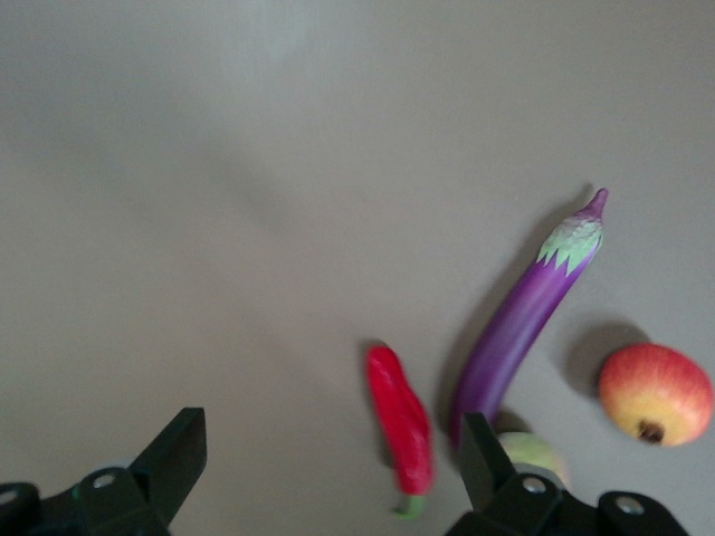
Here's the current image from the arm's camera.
(1) Which side of the red chilli at [400, 412] would I tap, right or left as seen in the image, to move it farther from the purple eggplant at [515, 326]?
A. right B. left
Solution: A
(2) Should I advise someone starting from the purple eggplant at [515, 326] to search to the left in the image for the red chilli at [400, 412]?
A. yes B. no
Solution: A
